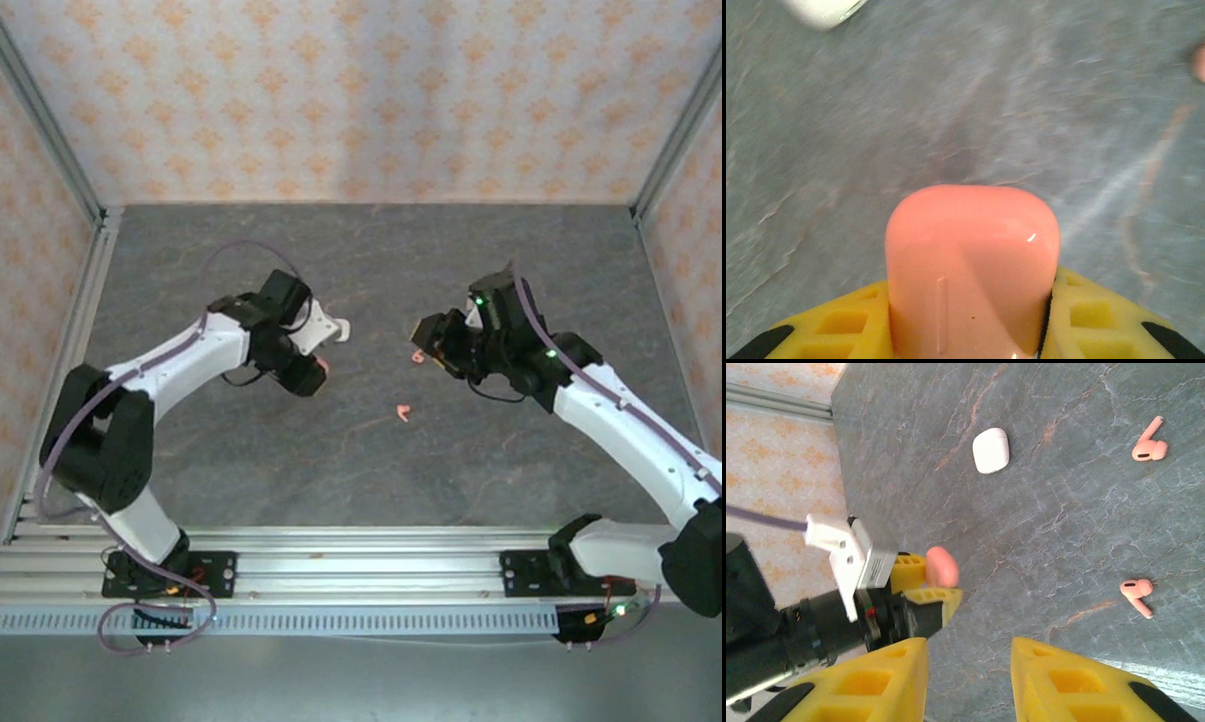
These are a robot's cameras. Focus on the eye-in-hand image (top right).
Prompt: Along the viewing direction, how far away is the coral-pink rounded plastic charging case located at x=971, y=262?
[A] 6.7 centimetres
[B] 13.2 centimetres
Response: [A]

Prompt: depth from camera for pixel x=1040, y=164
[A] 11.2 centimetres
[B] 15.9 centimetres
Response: [B]

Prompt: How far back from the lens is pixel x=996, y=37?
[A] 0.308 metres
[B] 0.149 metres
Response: [B]

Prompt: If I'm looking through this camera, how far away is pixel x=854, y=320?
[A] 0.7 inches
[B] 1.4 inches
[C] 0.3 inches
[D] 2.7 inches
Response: [D]

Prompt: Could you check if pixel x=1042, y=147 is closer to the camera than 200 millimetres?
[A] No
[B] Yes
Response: [B]

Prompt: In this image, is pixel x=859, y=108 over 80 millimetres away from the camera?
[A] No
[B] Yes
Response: [B]

